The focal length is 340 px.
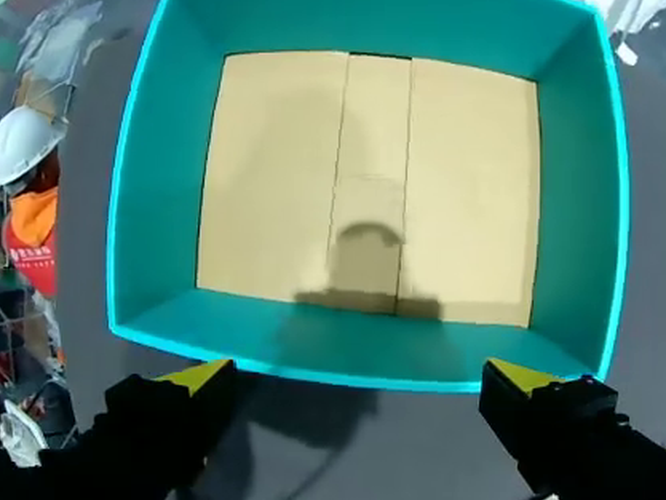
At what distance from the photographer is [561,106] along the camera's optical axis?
24.3cm

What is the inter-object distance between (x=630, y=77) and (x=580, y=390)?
469 mm

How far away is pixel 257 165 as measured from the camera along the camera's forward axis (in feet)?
1.093

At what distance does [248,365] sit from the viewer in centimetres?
20.2

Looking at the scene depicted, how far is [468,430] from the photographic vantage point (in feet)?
1.053

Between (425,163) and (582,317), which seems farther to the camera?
(425,163)

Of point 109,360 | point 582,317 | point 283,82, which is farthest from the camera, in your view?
point 109,360

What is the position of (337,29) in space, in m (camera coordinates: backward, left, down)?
(-0.274, 0.002, -0.210)

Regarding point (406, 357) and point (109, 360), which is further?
point (109, 360)

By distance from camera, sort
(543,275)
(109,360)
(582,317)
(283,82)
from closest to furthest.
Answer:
1. (582,317)
2. (543,275)
3. (283,82)
4. (109,360)

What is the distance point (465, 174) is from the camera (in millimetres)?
307

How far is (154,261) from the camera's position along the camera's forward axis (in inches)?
10.58

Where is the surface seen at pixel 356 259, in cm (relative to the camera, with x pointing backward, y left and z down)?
(-32.4, -2.3, 0.9)

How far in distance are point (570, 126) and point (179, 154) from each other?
1.181 ft

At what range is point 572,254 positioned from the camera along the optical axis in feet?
0.762

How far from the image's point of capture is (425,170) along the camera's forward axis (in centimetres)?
31.2

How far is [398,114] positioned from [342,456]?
379 millimetres

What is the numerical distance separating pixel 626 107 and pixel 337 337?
1.440ft

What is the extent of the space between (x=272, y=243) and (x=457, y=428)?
0.285 meters

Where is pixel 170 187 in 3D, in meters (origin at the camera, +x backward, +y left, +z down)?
(-0.283, 0.151, -0.056)

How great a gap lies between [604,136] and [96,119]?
1.900 ft

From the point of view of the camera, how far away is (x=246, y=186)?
336mm

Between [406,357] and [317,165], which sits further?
[317,165]
